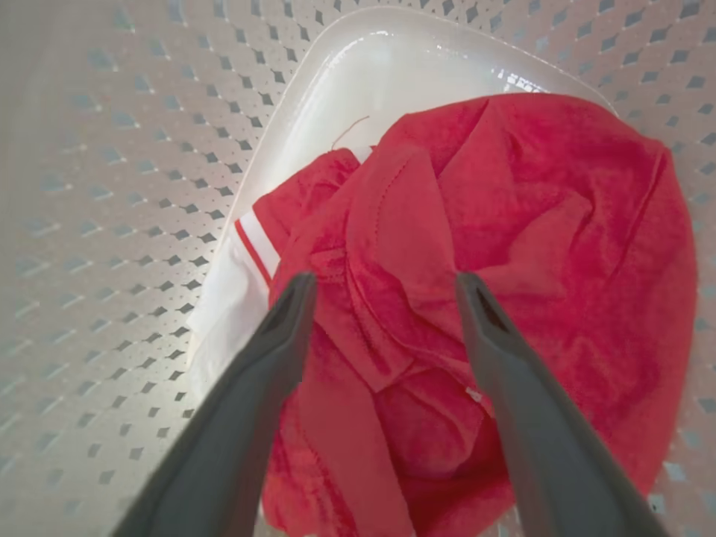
Question: Say whether the clothing near (561, 247) is located less than 25 cm from the camera that shot this.
Answer: Yes

Question: Of the two, point (110, 43) and point (222, 129), which one is farther back?
Answer: point (222, 129)

Question: what depth is point (493, 81) at
Give it in cm. Roughly is fine. Leave out the unit.
Answer: 18

Question: Along the viewing direction, how far away is the basket wall near (92, 186) (cm)? Roughly is fine. Leave out the unit.
Answer: 14

Question: Estimate the distance between the camera and point (338, 127). Give it in cm. Roughly is fine. Leave out the unit.
Answer: 20

Question: What's the camera depth reading for point (39, 514) (cm)? Roughly is fine. Leave out the unit.
Answer: 13

